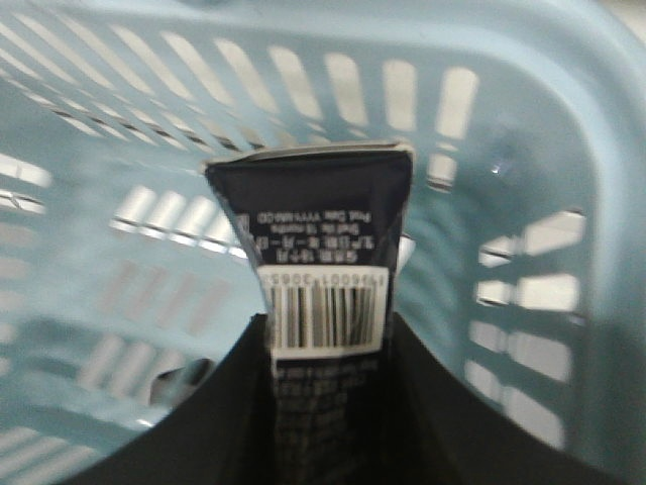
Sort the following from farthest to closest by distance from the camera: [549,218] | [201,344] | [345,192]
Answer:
[201,344] > [549,218] > [345,192]

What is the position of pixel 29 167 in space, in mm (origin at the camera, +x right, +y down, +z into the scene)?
(-157, -33, 268)

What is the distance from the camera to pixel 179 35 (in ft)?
0.484

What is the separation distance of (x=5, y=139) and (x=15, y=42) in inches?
3.24

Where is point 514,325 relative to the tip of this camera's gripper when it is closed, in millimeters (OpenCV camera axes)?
(59, 0, 33)

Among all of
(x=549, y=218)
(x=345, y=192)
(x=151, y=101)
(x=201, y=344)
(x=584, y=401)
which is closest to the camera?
(x=345, y=192)

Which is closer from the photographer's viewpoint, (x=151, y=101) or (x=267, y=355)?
(x=267, y=355)

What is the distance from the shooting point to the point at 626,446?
9.8 centimetres

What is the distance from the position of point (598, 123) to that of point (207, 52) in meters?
0.111

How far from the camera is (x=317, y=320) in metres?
0.088

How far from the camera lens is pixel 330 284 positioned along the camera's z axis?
0.286 feet

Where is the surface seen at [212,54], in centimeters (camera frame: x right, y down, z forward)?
(-3.4, -5.4, 15.5)

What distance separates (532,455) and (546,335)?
70mm

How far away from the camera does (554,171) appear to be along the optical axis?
0.458 feet

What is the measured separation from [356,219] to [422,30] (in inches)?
2.52

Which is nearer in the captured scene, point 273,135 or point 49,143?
point 273,135

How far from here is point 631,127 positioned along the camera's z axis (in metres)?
0.116

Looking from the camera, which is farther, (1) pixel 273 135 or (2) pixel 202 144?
(2) pixel 202 144

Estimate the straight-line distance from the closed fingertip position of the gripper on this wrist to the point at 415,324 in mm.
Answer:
133

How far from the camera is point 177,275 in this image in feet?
0.920

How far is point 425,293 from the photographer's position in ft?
0.801

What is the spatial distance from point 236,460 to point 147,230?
0.241 metres

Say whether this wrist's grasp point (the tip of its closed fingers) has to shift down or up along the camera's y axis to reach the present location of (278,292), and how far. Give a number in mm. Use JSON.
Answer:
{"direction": "up", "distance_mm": 19}

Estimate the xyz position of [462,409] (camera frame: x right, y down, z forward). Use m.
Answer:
(0.022, 0.028, 0.078)

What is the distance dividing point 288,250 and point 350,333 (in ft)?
0.062

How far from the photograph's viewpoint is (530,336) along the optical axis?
13.9 centimetres

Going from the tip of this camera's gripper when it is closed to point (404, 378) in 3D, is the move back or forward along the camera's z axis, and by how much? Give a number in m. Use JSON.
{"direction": "back", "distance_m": 0.032}
